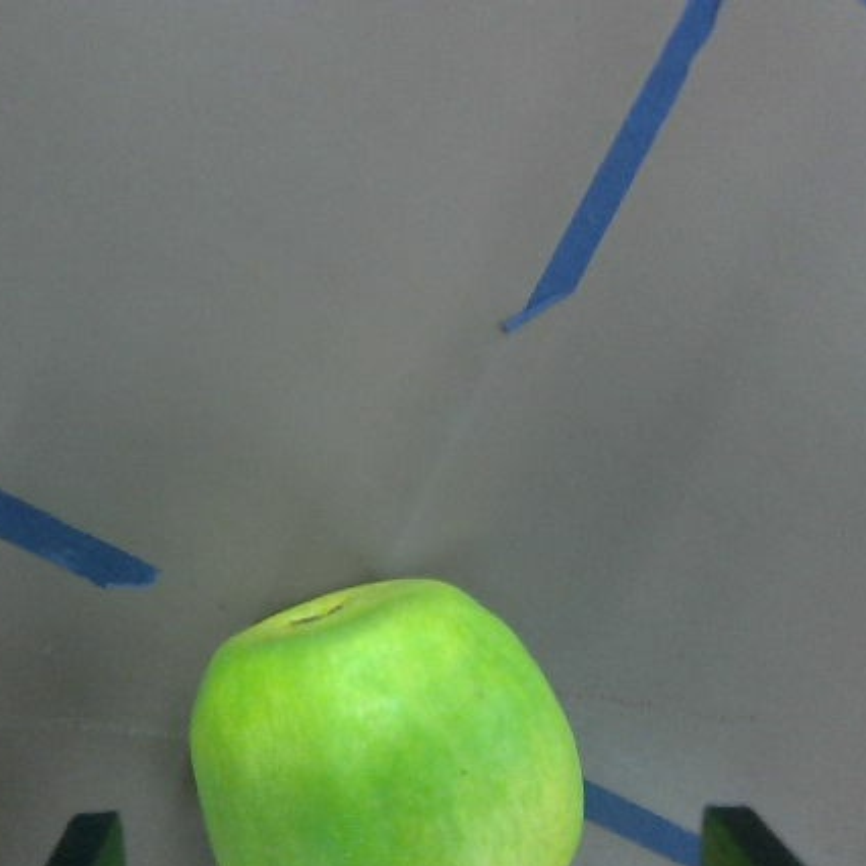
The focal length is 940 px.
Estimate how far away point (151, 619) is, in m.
0.227
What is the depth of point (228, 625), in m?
0.232
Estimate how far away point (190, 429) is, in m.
0.227
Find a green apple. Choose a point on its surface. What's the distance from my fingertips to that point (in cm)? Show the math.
Where the fingertips would meet: pixel (405, 829), depth: about 16.0 cm
Green apple: pixel (389, 763), depth: about 17.2 cm
Forward = object depth - fingertip depth = 17.2 - 16.0 = 1.2 cm
Right of the fingertips: about -0.2 cm
Down from the fingertips: about -0.8 cm
Straight-line distance = sqrt(forward^2 + right^2 + down^2) = sqrt(1.2^2 + (-0.2)^2 + (-0.8)^2) = 1.5 cm
